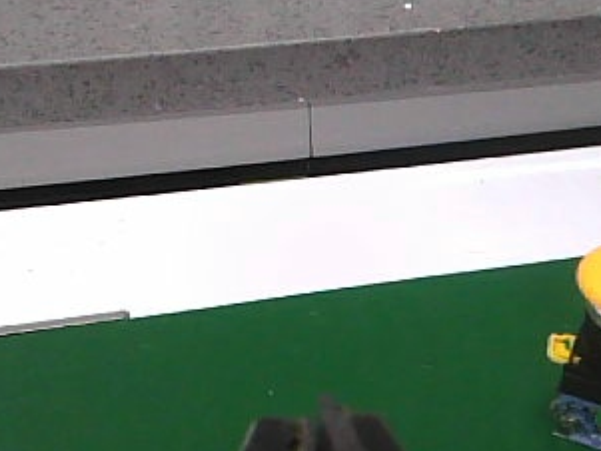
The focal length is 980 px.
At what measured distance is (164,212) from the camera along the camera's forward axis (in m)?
0.591

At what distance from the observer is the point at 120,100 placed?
1.849 ft

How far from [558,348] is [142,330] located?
169 mm

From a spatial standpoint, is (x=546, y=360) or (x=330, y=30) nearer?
(x=546, y=360)

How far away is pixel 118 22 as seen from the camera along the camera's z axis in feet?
1.899

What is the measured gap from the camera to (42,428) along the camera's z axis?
14.59 inches

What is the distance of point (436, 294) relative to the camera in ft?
1.383

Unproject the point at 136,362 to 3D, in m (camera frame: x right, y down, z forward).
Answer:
(-0.067, 0.056, 0.397)

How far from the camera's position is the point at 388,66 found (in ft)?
1.869

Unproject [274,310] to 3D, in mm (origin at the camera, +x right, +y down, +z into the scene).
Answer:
(-11, 36, 418)

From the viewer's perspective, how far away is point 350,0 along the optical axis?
23.28 inches

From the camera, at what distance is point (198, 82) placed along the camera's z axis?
0.563m

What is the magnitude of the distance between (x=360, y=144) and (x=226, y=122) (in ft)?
0.284

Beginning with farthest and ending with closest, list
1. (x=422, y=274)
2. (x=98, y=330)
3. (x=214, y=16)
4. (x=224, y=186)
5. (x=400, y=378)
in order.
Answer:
(x=224, y=186), (x=214, y=16), (x=422, y=274), (x=98, y=330), (x=400, y=378)

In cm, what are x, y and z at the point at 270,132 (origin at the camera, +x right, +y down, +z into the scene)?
(-1.8, -5.7, 59.8)

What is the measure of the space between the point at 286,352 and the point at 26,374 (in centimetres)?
10.5

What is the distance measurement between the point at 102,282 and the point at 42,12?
0.563ft

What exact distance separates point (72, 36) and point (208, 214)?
0.127m

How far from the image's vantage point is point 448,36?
1.840 ft

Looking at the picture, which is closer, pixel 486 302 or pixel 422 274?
pixel 486 302

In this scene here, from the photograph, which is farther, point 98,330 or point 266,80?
point 266,80

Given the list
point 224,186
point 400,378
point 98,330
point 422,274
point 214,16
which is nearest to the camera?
point 400,378

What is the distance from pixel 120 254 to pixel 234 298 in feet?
0.258
